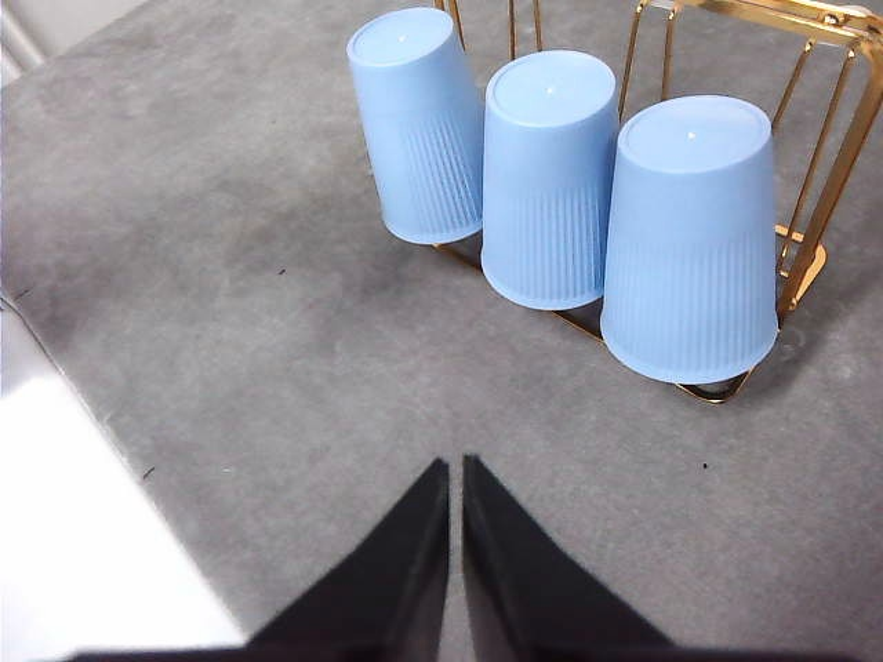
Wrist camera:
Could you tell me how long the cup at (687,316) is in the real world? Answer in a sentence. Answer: The physical length of the cup at (687,316) comes to roughly 4.9 in.
